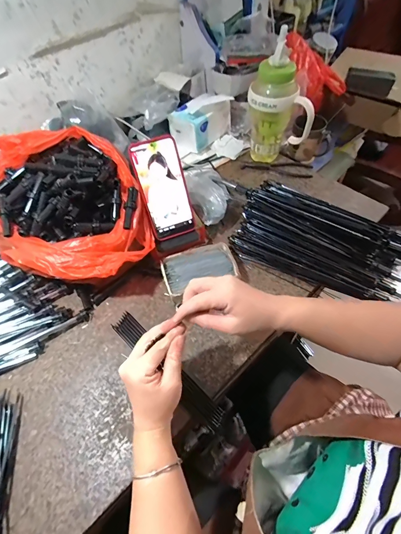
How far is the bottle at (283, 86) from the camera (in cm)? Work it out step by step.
Edges: (285, 25), (259, 162)
Physical span across the view ≈ 30.9 cm
Span in the image = √((285 - 259)² + (162 - 25)²) = 139 px
Focal length ≈ 280 px
Depth = focal length · physical span / span in the image = 280 · 30.9 / 139 = 62.2 cm
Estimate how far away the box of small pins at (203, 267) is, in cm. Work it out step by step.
Edges: (163, 280), (233, 257)
Physical span across the view ≈ 13.6 cm
Span in the image = √((233 - 163)² + (280 - 257)²) = 74 px
Depth = focal length · physical span / span in the image = 280 · 13.6 / 74 = 51.5 cm
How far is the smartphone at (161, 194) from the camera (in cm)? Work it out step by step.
Edges: (147, 139), (177, 236)
Physical span across the view ≈ 17.2 cm
Span in the image = √((177 - 147)² + (236 - 139)²) = 102 px
Depth = focal length · physical span / span in the image = 280 · 17.2 / 102 = 47.2 cm
